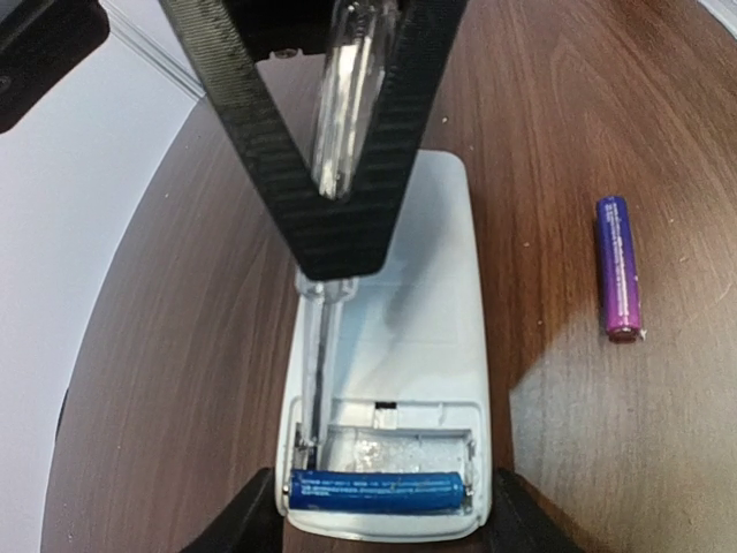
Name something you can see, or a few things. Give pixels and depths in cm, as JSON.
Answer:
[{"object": "blue battery", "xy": [377, 492], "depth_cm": 8.1}]

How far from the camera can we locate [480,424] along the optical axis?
9.1 centimetres

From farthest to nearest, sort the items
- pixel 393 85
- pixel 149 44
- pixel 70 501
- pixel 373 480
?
pixel 149 44 → pixel 70 501 → pixel 373 480 → pixel 393 85

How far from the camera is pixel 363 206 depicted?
0.068 m

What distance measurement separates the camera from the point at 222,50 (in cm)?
5.2

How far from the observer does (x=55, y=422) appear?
39.3cm

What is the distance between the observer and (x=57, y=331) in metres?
0.429

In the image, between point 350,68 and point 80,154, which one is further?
point 80,154

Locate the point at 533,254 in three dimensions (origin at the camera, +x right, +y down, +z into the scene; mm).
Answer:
(51, -11, 121)

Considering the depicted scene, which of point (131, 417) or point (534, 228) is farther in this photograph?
point (131, 417)

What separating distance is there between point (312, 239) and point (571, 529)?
0.095 metres

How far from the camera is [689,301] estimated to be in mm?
84

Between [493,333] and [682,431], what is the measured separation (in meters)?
0.064

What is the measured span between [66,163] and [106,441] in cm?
48.1

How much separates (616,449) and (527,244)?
0.234ft

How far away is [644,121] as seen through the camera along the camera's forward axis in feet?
0.373

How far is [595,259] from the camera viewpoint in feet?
0.352

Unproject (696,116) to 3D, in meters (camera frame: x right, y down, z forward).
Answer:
(0.118, -0.064, 0.101)
